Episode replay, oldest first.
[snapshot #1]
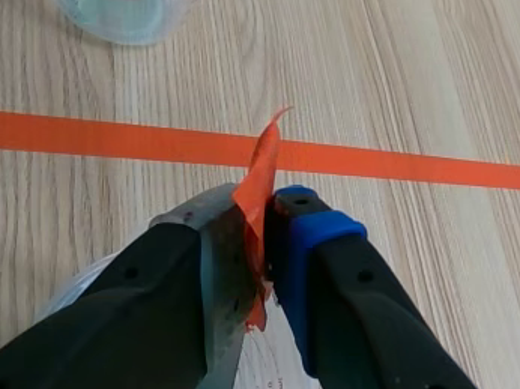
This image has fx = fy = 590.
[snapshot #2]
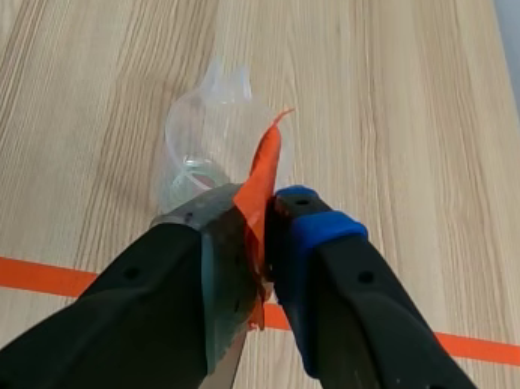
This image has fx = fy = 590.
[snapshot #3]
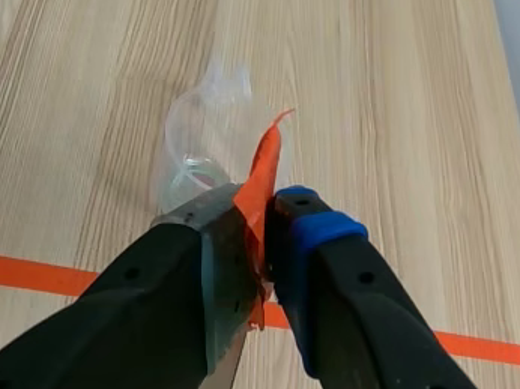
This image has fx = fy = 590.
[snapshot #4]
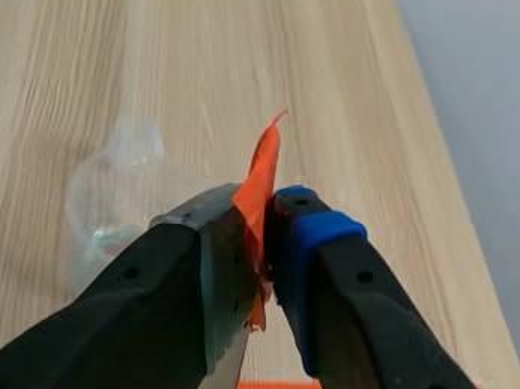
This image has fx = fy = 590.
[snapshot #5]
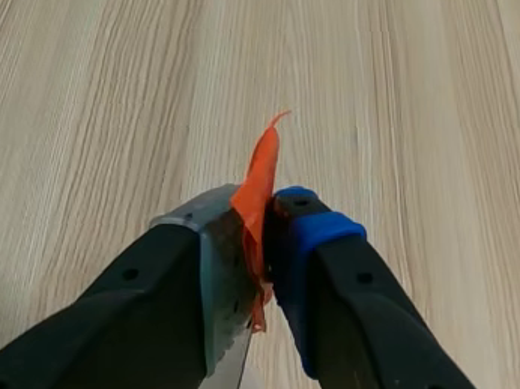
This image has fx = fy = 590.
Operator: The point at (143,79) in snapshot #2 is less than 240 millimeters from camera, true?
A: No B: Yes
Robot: A
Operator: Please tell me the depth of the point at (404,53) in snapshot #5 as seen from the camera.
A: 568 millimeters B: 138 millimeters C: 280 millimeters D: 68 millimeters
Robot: A
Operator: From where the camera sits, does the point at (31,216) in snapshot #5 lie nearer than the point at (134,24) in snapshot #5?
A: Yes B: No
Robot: A
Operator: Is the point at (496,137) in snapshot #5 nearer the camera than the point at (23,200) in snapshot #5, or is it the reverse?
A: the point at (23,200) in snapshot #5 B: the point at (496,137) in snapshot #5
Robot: A
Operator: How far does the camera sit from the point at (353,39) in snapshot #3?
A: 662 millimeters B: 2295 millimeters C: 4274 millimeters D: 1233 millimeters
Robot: A
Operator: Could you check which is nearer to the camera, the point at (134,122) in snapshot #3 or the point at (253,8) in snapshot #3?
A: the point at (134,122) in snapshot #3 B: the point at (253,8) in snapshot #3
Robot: A
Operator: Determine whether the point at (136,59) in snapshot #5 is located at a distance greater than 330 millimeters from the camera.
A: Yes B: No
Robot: A
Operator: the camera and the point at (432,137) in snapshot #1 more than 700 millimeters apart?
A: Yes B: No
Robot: B
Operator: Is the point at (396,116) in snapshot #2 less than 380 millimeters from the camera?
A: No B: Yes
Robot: A
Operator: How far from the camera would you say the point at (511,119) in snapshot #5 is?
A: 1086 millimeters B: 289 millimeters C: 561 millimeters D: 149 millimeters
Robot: C
